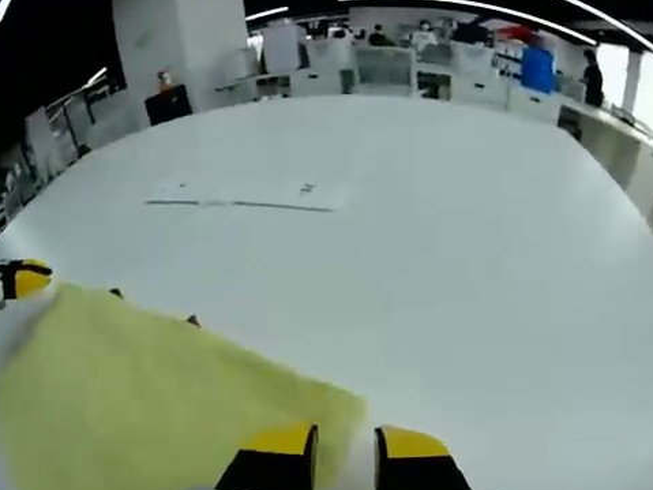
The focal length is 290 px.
Is the smooth tabletop at (499, 281) nearer to the point the photo was taken from than the garment at (145, 399)? no
If I'm looking through this camera, how far away is the white panel at (248, 195)? Give it in inches. Roughly is fine. 13 inches
The spot at (266, 397) or the spot at (558, 131): which one is nearer the camera? the spot at (266, 397)
depth of the spot at (172, 370)
Give it in inches. Roughly is fine. 6 inches
what is distance between the white panel at (248, 195) and the garment at (145, 399)
Give it in inches. Roughly is fine. 9 inches
Which one is closer to the lens, the spot at (158, 430) or the spot at (415, 83), in this image? the spot at (158, 430)
I want the one farther from the camera, the spot at (387, 261) or the spot at (190, 201). the spot at (190, 201)
how far is it the spot at (190, 201) to the spot at (415, 83)
Give it in inches. Roughly is fine. 74 inches
